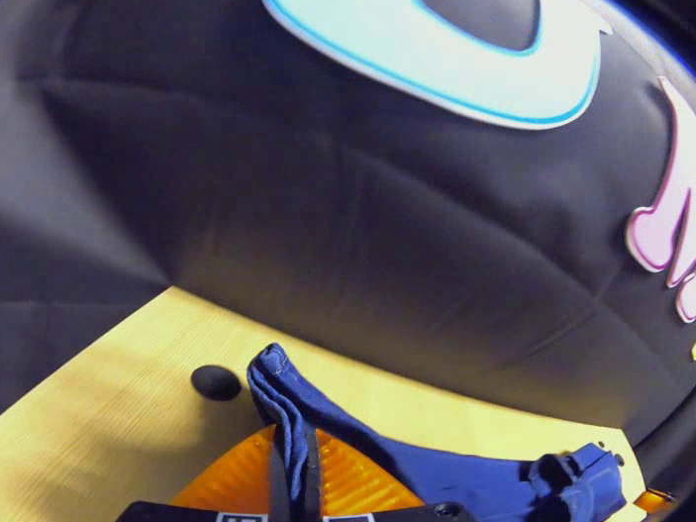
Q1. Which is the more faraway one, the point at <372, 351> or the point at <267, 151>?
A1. The point at <372, 351>

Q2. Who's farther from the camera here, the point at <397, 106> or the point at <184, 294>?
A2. The point at <184, 294>

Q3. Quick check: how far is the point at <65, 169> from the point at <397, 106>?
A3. Roughly 32.7 cm

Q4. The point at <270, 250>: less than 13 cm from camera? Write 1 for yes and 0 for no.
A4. 0

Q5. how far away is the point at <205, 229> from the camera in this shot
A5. Roughly 28.7 cm

